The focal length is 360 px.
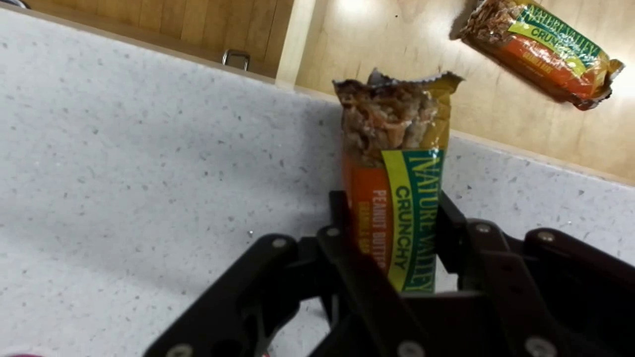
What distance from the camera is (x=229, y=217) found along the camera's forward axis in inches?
7.06

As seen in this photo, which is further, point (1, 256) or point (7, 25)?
point (1, 256)

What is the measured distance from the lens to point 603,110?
0.992 ft

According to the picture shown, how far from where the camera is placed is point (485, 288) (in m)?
0.09

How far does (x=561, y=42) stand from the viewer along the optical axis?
265 millimetres

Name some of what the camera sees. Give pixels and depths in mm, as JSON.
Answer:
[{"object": "held granola bar", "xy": [394, 188], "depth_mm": 139}]

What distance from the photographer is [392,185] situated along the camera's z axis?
13.8 centimetres

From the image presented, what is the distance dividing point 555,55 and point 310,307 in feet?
0.82

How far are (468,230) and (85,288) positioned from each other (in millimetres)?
196

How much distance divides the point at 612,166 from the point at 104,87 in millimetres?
383

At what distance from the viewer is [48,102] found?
0.17m

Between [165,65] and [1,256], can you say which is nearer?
[165,65]

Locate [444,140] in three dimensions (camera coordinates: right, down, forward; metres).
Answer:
(0.046, -0.013, 0.135)

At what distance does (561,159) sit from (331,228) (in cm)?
27.8

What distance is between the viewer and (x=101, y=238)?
0.19 m

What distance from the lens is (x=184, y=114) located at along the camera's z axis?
0.544 ft

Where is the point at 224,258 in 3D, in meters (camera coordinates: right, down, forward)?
(-0.049, 0.043, 0.186)

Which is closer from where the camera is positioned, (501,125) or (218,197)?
(218,197)
